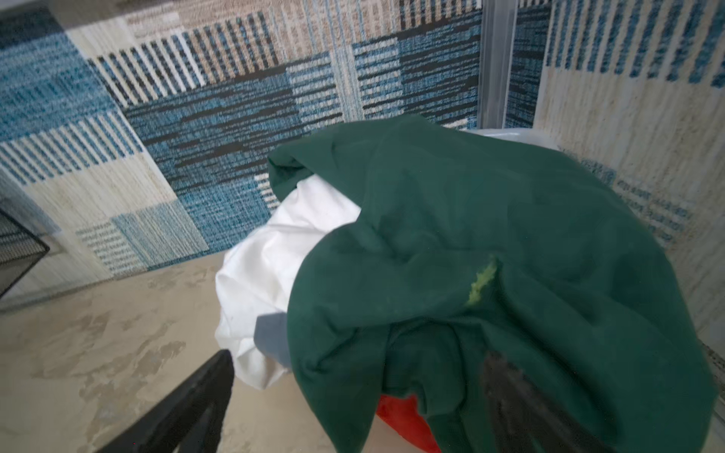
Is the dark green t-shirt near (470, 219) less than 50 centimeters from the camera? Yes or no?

yes

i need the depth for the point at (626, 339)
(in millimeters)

Approximately 120 millimeters.

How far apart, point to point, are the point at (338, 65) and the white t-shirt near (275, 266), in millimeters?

approx 330 millimeters

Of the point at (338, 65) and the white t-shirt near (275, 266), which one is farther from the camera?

The more distant is the point at (338, 65).

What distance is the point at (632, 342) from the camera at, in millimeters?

Depth: 120 millimeters.

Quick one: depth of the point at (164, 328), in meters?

Maybe 0.365 meters.

